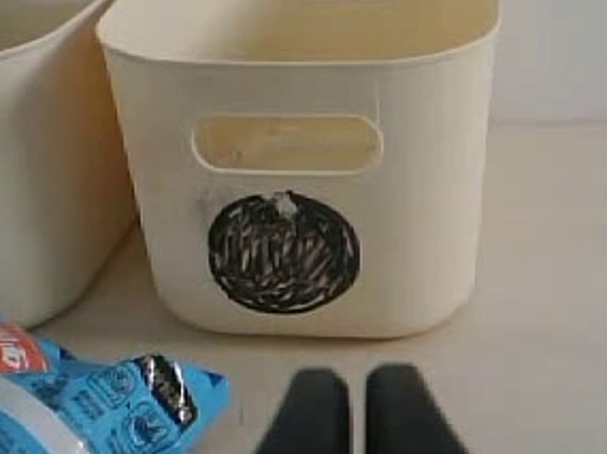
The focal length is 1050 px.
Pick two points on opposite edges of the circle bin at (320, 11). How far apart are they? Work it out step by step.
Actual span ≈ 15.7 cm
Edge pixels: (122, 126), (486, 126)
Span in pixels = 486 - 122 = 364 px
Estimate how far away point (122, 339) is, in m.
0.498
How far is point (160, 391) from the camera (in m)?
0.386
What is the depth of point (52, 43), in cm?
45.5
